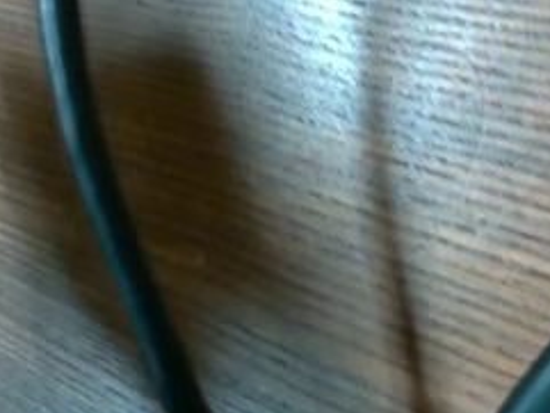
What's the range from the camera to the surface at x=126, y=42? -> The surface at x=126, y=42 sits about 15.9 cm away.
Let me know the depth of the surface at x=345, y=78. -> It's about 13.0 cm away.
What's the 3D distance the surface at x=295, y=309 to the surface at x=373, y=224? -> Estimated: 2.2 cm.
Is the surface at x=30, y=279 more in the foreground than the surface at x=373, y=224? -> No.
